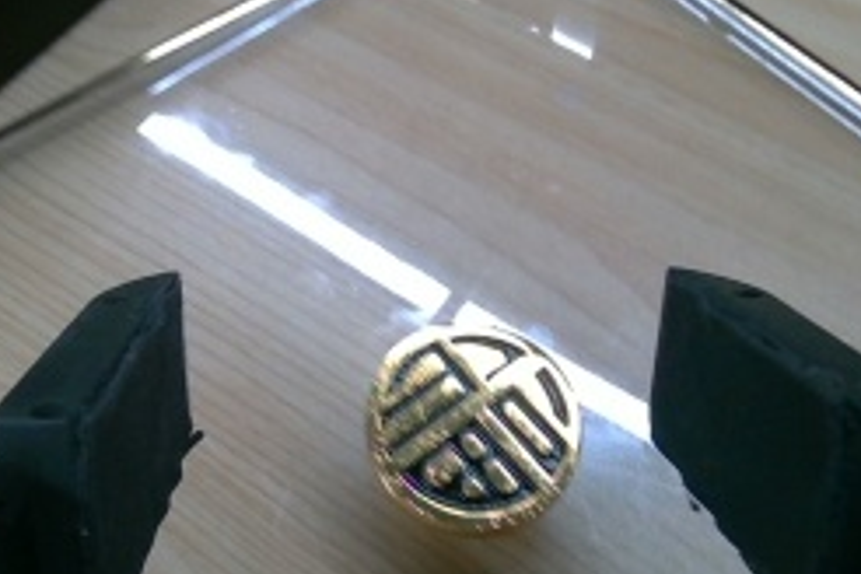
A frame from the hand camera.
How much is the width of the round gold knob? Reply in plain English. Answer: Looks like 3.4 cm.
